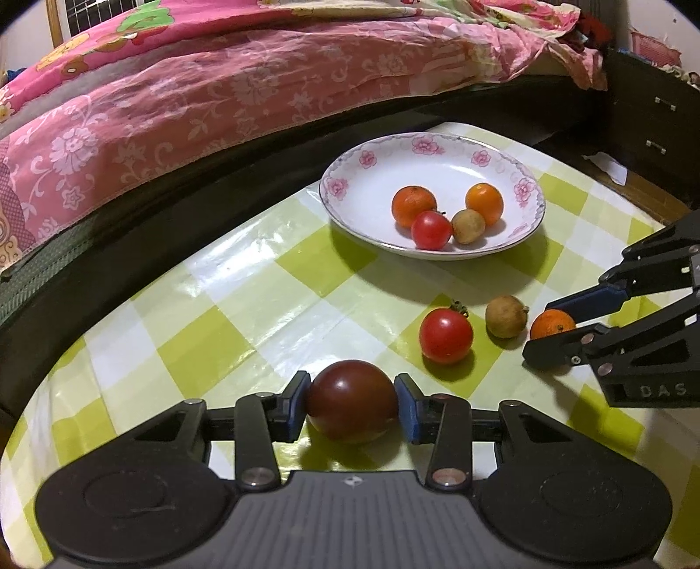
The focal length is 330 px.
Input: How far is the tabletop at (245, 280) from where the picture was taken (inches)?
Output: 9.4 inches
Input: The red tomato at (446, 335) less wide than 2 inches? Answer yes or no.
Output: yes
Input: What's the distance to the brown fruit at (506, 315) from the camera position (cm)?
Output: 17.5 centimetres
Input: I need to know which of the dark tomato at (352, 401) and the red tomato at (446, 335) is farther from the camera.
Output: the red tomato
